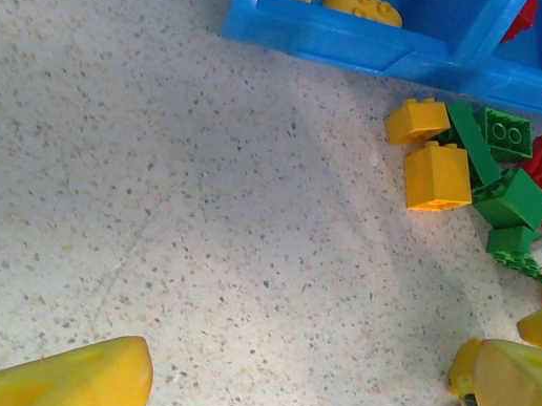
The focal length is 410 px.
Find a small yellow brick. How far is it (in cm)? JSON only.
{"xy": [435, 169], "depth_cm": 27.2}
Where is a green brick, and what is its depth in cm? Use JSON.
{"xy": [512, 203], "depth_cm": 29.2}
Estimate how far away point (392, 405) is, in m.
0.265
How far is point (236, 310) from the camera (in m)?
0.240
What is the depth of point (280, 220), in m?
0.259
